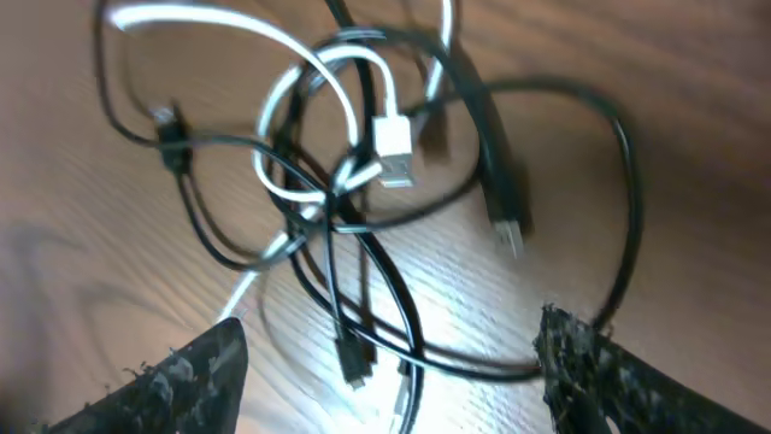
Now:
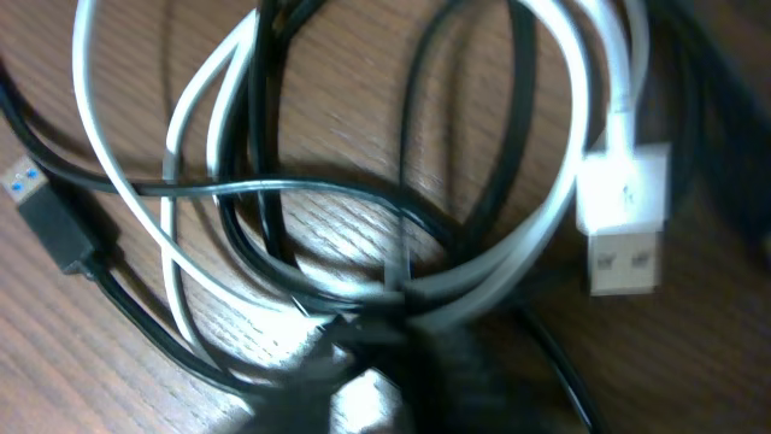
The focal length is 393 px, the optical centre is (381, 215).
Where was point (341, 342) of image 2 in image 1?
on the gripper
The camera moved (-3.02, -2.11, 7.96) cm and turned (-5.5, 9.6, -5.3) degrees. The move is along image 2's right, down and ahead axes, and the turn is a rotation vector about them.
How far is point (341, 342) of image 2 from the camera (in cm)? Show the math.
In image 1: it moves with the camera, so can't triangulate
Depth: about 8.4 cm
